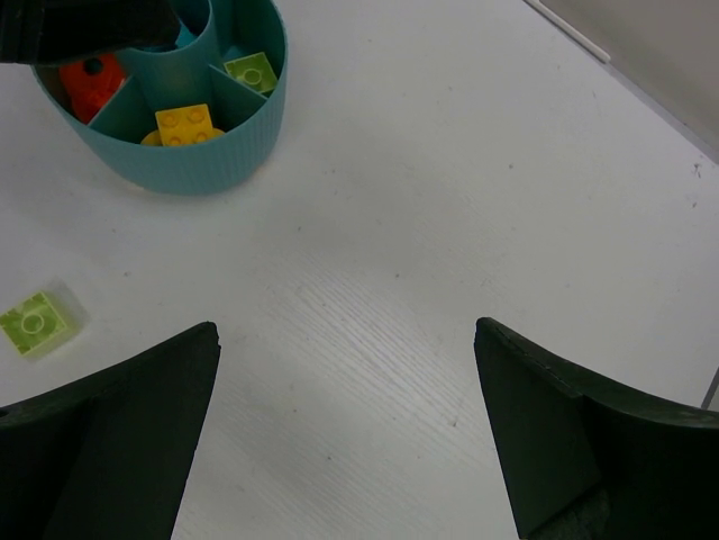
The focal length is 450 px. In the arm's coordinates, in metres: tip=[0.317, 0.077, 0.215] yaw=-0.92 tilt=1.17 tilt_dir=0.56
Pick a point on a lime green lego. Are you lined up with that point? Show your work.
Lime green lego: pixel (34, 325)
Going straight down, the gripper lands at: (302, 372)
Error right in the image ~ -0.176 m
Error up in the image ~ 0.026 m
Image right, in the arm's axes = (cos(yaw), sin(yaw)) = (cos(-0.92), sin(-0.92)) = (0.606, -0.796)
Image up, in the arm's axes = (-sin(yaw), cos(yaw)) = (0.796, 0.606)
Move = error right * image right + error up * image up = -0.176 * (0.606, -0.796) + 0.026 * (0.796, 0.606) = (-0.086, 0.156) m
Goal = tip + move = (0.317, 0.077) + (-0.086, 0.156) = (0.231, 0.233) m
Distance to move = sqrt((-0.086)**2 + 0.156**2) = 0.178 m
Lined up (within 0.02 m)? 0.178 >= 0.02, so no
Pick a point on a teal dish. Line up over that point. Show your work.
Teal dish: pixel (185, 75)
Going straight down, the gripper lands at: (302, 372)
Error right in the image ~ -0.083 m
Error up in the image ~ 0.162 m
Image right, in the arm's axes = (cos(yaw), sin(yaw)) = (cos(-0.92), sin(-0.92)) = (0.606, -0.796)
Image up, in the arm's axes = (-sin(yaw), cos(yaw)) = (0.796, 0.606)
Move = error right * image right + error up * image up = -0.083 * (0.606, -0.796) + 0.162 * (0.796, 0.606) = (0.079, 0.164) m
Goal = tip + move = (0.317, 0.077) + (0.079, 0.164) = (0.396, 0.241) m
Distance to move = sqrt(0.079**2 + 0.164**2) = 0.182 m
Lined up before moving (within 0.02 m)? 0.182 >= 0.02, so no
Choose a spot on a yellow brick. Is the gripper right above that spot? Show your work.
Yellow brick: pixel (185, 124)
Going straight down, the gripper lands at: (302, 372)
Error right in the image ~ -0.084 m
Error up in the image ~ 0.143 m
Image right, in the arm's axes = (cos(yaw), sin(yaw)) = (cos(-0.92), sin(-0.92)) = (0.606, -0.796)
Image up, in the arm's axes = (-sin(yaw), cos(yaw)) = (0.796, 0.606)
Move = error right * image right + error up * image up = -0.084 * (0.606, -0.796) + 0.143 * (0.796, 0.606) = (0.063, 0.154) m
Goal = tip + move = (0.317, 0.077) + (0.063, 0.154) = (0.380, 0.231) m
Distance to move = sqrt(0.063**2 + 0.154**2) = 0.166 m
Lined up (within 0.02 m)? 0.166 >= 0.02, so no
